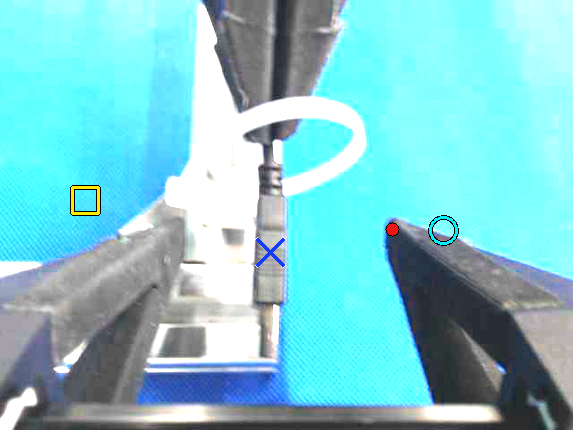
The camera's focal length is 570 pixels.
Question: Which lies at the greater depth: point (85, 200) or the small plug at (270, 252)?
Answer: point (85, 200)

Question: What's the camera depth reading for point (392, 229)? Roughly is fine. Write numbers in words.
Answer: fourteen centimetres

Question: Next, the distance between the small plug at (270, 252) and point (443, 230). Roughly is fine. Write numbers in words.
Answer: ten centimetres

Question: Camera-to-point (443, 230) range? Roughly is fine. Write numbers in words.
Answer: twenty-one centimetres

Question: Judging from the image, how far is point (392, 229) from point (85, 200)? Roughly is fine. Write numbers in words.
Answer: twelve centimetres

